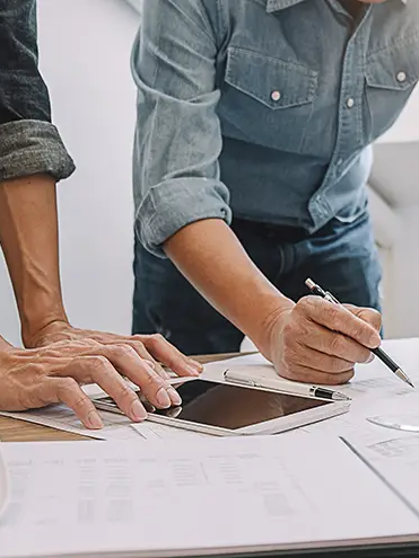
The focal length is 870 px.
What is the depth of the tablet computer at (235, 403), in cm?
71.4
